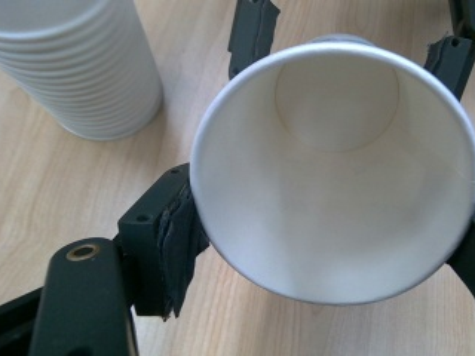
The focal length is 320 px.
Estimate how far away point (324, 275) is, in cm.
9.4
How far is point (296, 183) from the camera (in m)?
0.127
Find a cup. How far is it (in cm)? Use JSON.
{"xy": [336, 186], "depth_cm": 12.9}
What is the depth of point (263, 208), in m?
0.105
